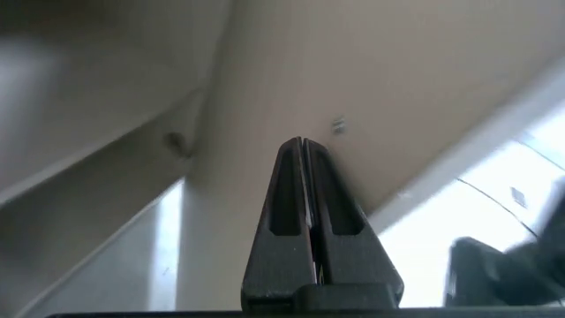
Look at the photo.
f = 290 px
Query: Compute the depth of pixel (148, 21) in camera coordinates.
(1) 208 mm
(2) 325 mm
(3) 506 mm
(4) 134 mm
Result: 3
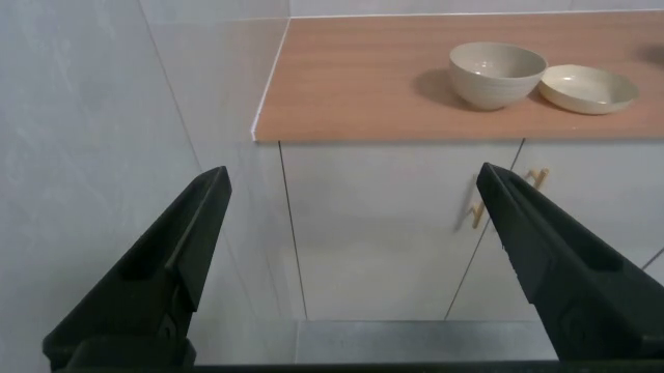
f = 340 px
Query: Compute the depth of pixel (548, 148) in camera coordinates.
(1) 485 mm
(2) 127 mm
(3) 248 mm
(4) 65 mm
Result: 1
